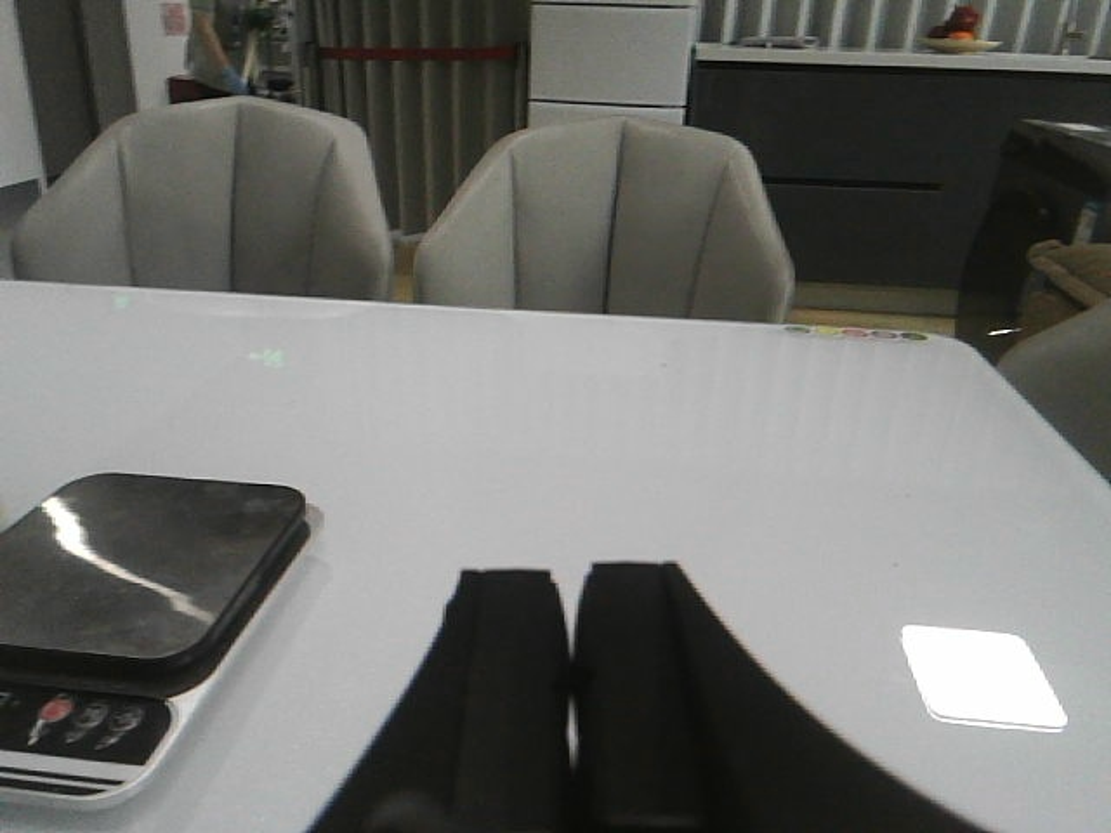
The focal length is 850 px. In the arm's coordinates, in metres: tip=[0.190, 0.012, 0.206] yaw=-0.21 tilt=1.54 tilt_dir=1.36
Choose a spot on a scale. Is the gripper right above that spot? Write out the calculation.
Scale: at (136, 577)
Going straight down, the gripper lands at: (572, 630)
Gap right in the image ≈ -0.197 m
Gap up in the image ≈ 0.237 m
Image right, in the arm's axes = (cos(yaw), sin(yaw)) = (cos(-0.21), sin(-0.21)) = (0.978, -0.208)
Image up, in the arm's axes = (-sin(yaw), cos(yaw)) = (0.208, 0.978)
Move = gap right × image right + gap up × image up = -0.197 × (0.978, -0.208) + 0.237 × (0.208, 0.978) = (-0.143, 0.273) m
New position = tip + move = (0.190, 0.012) + (-0.143, 0.273) = (0.047, 0.285) m
Distance to move = √((-0.143)² + 0.273²) = 0.308 m
Lined up (within 0.02 m)? 0.308 ≥ 0.02, so no
